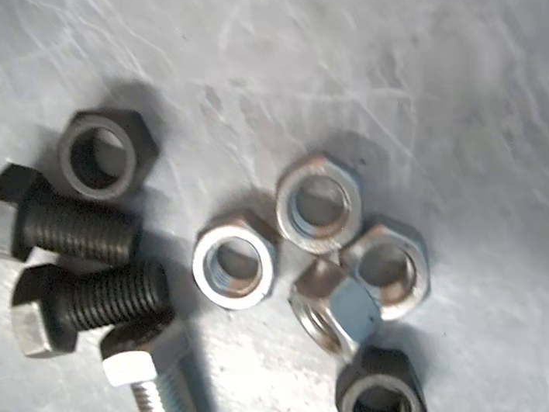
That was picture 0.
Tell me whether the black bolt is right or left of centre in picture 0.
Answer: left
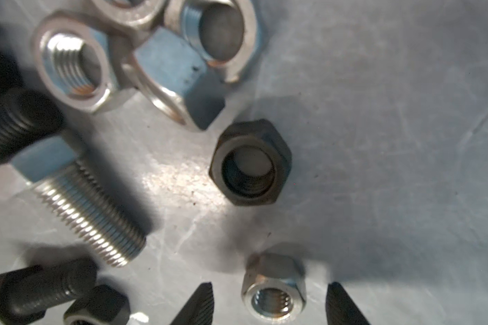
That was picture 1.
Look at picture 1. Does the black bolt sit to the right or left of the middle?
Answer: left
